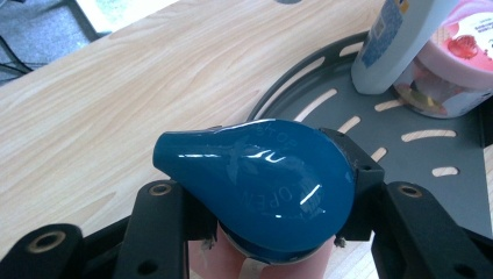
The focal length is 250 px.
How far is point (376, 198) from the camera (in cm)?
7.8
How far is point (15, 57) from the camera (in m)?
1.160
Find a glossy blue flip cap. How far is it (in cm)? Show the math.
Location: (264, 169)
Edges: (218, 218), (303, 124)
Apparent size = √((303 − 218)² + (218 − 124)²) = 127 px
Physical size ≈ 3.8 cm
Distance from the camera = focal length × physical size ÷ apparent size = 250 × 3.8 ÷ 127 = 7.5 cm
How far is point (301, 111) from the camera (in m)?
0.266
